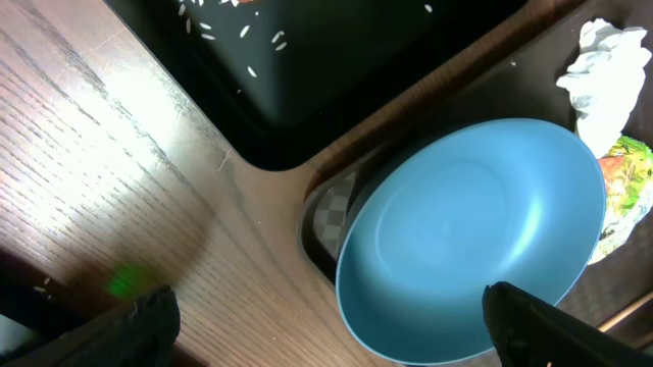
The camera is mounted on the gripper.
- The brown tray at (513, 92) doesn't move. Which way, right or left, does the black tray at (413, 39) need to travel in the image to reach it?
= right
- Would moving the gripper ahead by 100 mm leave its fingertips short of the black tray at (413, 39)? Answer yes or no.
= Yes.
